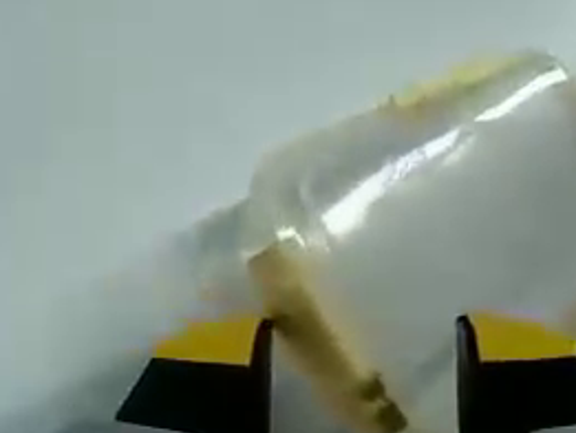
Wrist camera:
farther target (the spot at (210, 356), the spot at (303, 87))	the spot at (303, 87)
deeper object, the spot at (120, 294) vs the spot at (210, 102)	the spot at (210, 102)
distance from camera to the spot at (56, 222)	172 mm
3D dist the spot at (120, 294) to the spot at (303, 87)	134 mm
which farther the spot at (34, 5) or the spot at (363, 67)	the spot at (363, 67)
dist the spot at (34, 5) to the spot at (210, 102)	104 mm
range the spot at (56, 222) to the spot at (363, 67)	177 mm
